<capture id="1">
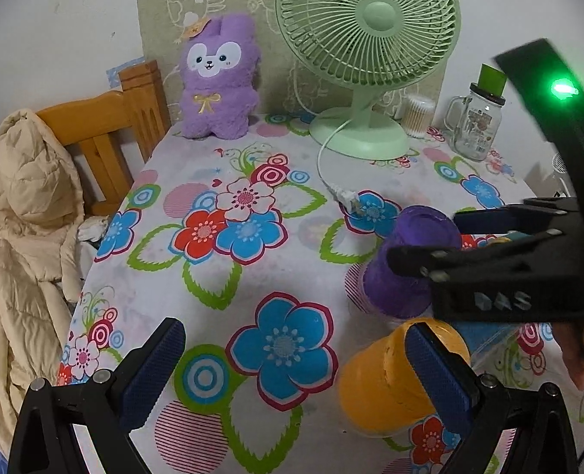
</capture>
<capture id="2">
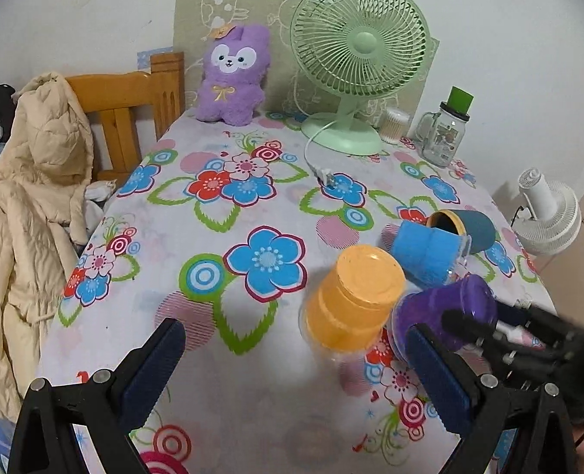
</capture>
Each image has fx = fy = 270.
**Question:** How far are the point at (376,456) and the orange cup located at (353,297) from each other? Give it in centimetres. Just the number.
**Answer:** 13.8

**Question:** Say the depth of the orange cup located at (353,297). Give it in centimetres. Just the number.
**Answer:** 16.4

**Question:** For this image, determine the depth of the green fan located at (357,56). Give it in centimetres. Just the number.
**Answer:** 31.0

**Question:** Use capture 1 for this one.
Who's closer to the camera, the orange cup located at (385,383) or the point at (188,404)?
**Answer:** orange cup located at (385,383)

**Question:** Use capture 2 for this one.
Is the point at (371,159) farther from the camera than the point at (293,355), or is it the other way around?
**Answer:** point at (371,159)

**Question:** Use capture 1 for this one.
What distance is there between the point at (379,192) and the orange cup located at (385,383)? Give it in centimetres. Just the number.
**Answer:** 25.6

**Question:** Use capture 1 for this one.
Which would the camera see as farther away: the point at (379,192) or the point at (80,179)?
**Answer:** point at (80,179)

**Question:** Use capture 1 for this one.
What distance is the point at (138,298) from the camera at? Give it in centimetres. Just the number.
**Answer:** 21.5

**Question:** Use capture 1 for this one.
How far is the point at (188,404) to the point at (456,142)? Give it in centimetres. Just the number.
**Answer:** 55.4

